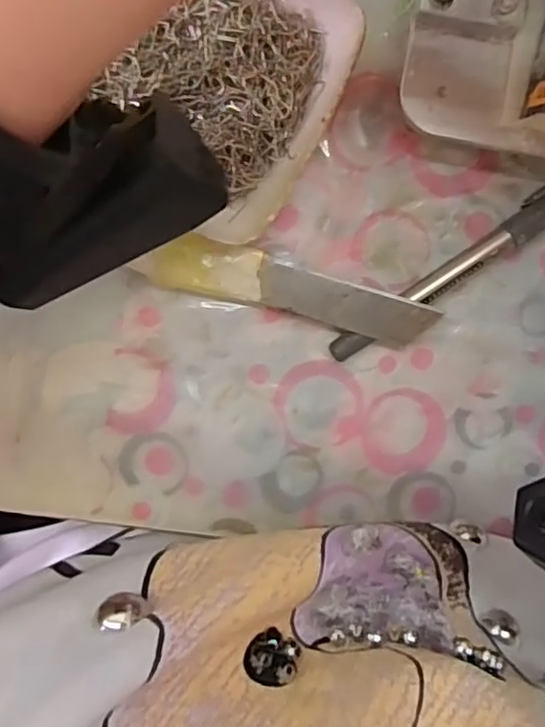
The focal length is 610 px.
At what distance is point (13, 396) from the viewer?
24.6 cm

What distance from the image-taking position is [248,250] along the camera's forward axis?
8.76 inches

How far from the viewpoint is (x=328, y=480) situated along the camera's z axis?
0.827 ft

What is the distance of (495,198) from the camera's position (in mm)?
225

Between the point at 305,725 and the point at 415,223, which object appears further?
the point at 415,223

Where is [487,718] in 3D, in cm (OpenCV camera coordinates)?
(5.3, 8.6, 16.2)

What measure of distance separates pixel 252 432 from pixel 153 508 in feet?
0.168

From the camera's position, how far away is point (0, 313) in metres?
0.238

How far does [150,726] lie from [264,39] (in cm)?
20.5

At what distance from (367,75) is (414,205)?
0.052 meters

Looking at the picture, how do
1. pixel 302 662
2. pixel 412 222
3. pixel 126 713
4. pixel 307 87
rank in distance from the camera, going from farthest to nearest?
pixel 412 222 > pixel 307 87 > pixel 302 662 > pixel 126 713

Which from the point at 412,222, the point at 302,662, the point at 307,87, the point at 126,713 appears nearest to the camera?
the point at 126,713

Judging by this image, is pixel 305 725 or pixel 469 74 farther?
pixel 469 74

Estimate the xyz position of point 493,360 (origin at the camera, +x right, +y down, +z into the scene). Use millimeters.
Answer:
(88, -3, 243)

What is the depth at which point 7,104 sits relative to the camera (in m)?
0.105

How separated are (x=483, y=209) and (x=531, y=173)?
0.021 m

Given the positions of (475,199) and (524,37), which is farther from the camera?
(475,199)

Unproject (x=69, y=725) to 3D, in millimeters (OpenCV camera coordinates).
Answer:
(-41, 71, 135)

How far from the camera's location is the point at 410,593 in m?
0.222

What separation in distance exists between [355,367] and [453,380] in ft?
0.130

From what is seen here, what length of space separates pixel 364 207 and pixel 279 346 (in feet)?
0.205

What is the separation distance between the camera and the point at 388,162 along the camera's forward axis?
0.225 m

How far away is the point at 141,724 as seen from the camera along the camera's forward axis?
0.500ft
